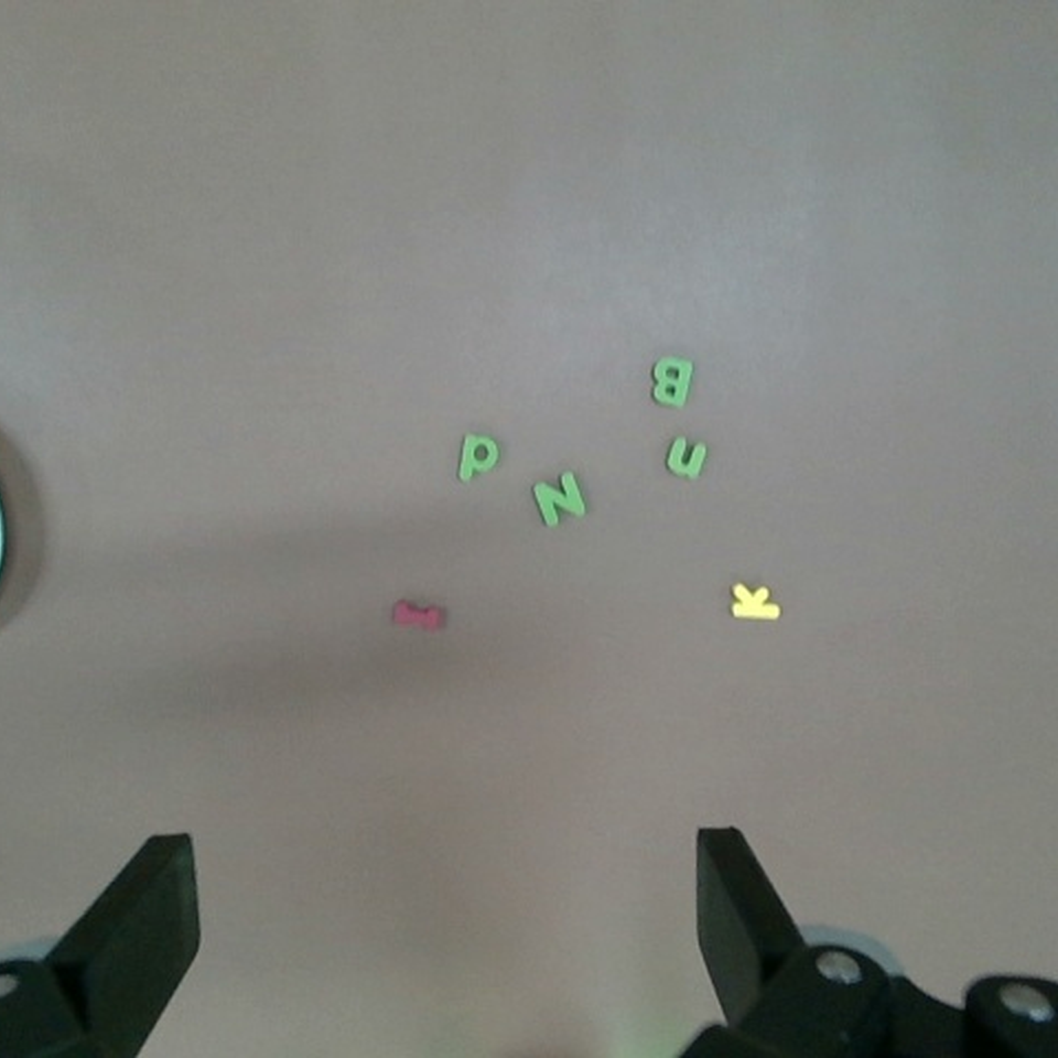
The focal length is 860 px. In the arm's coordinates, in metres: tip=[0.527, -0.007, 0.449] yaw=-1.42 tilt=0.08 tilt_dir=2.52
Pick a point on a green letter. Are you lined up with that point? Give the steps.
Green letter: pixel (552, 501)
Going straight down, the gripper lands at: (517, 510)
Error right in the image ≈ 0.023 m
Error up in the image ≈ 0.008 m
Image right, in the arm's axes = (cos(yaw), sin(yaw)) = (cos(-1.42), sin(-1.42)) = (0.150, -0.989)
Image up, in the arm's axes = (-sin(yaw), cos(yaw)) = (0.989, 0.150)
Move = error right * image right + error up * image up = 0.023 * (0.150, -0.989) + 0.008 * (0.989, 0.150) = (0.011, -0.022) m
New position = tip + move = (0.527, -0.007) + (0.011, -0.022) = (0.538, -0.029) m
Length of the move = sqrt(0.011^2 + (-0.022)^2) = 0.025 m
Lined up (within 0.02 m)? 0.025 >= 0.02, so no
